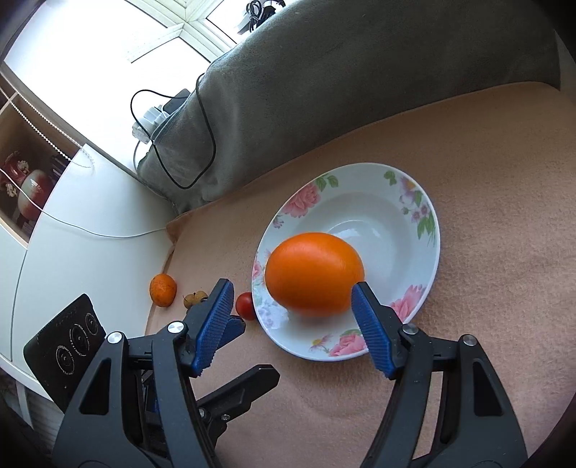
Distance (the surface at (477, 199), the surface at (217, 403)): 0.226 m
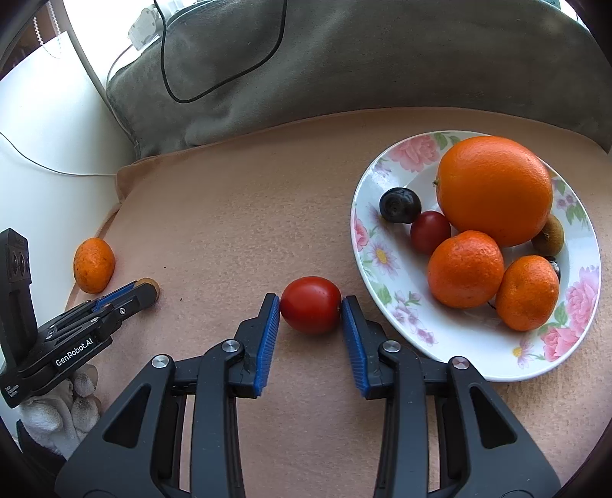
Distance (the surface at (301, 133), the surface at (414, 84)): 0.136 m
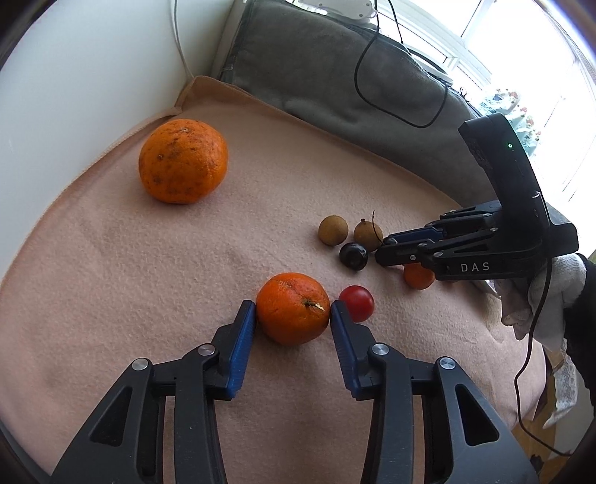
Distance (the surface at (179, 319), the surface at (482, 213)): 0.252 m
